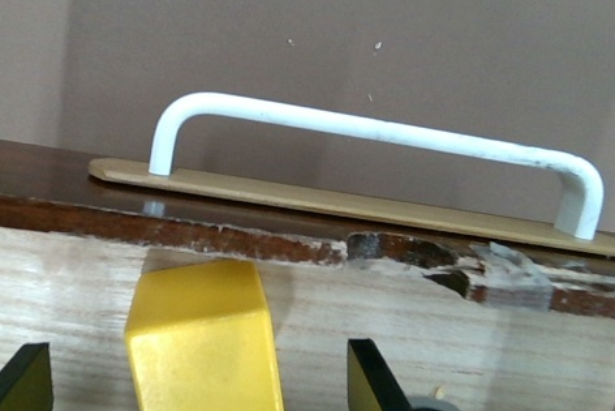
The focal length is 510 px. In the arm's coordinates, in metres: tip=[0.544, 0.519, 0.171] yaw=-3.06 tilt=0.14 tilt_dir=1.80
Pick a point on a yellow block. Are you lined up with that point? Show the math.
Yellow block: at (198, 328)
Spot straight below the gripper: (199, 347)
Error right in the image ≈ 0.001 m
Error up in the image ≈ 0.007 m
Image right, in the arm's axes = (cos(yaw), sin(yaw)) = (cos(-3.06), sin(-3.06)) = (-0.997, -0.082)
Image up, in the arm's axes = (-sin(yaw), cos(yaw)) = (0.082, -0.997)
Move = error right * image right + error up * image up = 0.001 * (-0.997, -0.082) + 0.007 * (0.082, -0.997) = (0.000, -0.007) m
New position = tip + move = (0.544, 0.519) + (0.000, -0.007) = (0.544, 0.512) m
Distance to move = sqrt(0.000^2 + (-0.007)^2) = 0.007 m
Lined up (within 0.02 m)? 0.007 < 0.02, so yes
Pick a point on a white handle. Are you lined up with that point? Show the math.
White handle: at (581, 206)
Spot straight below the gripper: (199, 347)
Error right in the image ≈ 0.141 m
Error up in the image ≈ 0.037 m
Image right, in the arm's axes = (cos(yaw), sin(yaw)) = (cos(-3.06), sin(-3.06)) = (-0.997, -0.082)
Image up, in the arm's axes = (-sin(yaw), cos(yaw)) = (0.082, -0.997)
Move = error right * image right + error up * image up = 0.141 * (-0.997, -0.082) + 0.037 * (0.082, -0.997) = (-0.138, -0.048) m
New position = tip + move = (0.544, 0.519) + (-0.138, -0.048) = (0.406, 0.471) m
Distance to move = sqrt((-0.138)^2 + (-0.048)^2) = 0.146 m
Lined up (within 0.02 m)? 0.146 >= 0.02, so no
